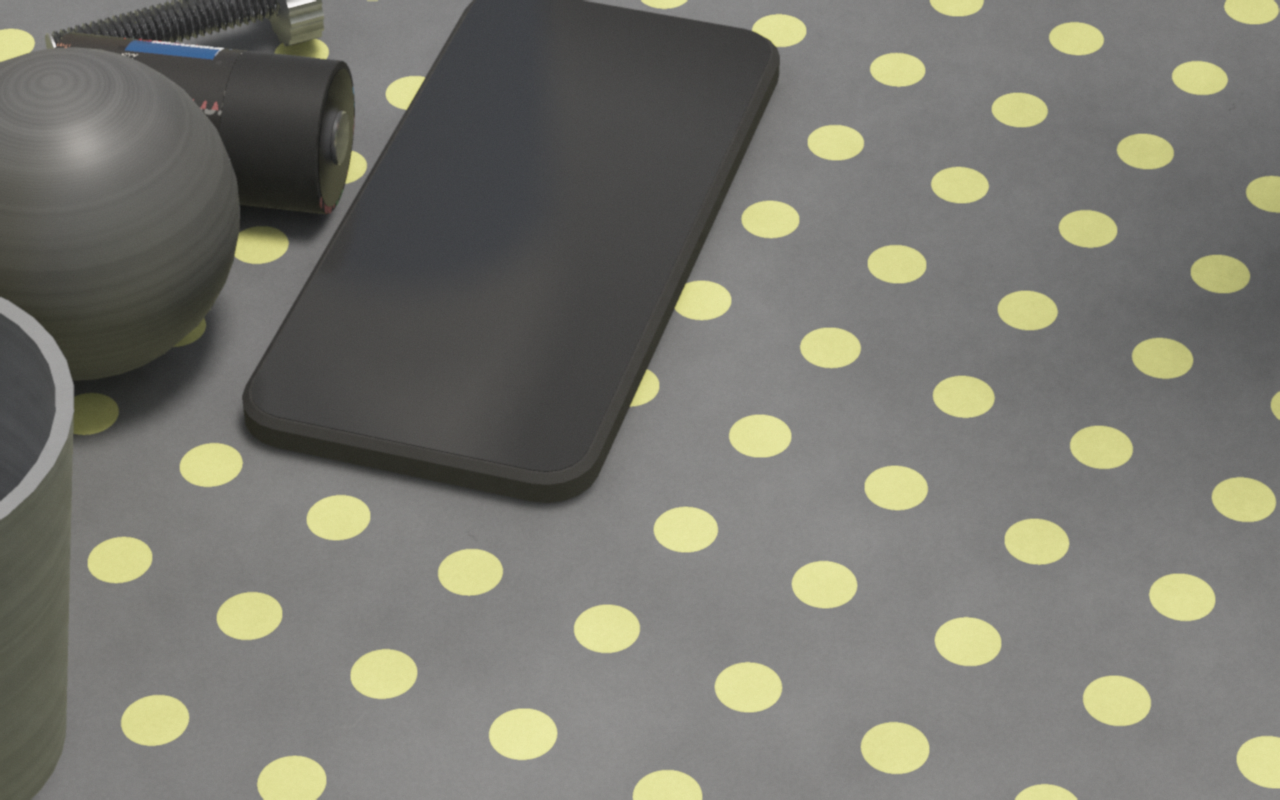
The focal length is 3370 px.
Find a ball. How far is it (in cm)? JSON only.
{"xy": [110, 206], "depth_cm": 64.5}
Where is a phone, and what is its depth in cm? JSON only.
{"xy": [517, 248], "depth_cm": 70.6}
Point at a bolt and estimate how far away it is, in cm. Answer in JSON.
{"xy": [207, 19], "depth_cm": 75.8}
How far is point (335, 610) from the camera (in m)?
0.64
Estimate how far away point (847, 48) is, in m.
0.77
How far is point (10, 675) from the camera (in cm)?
57.6
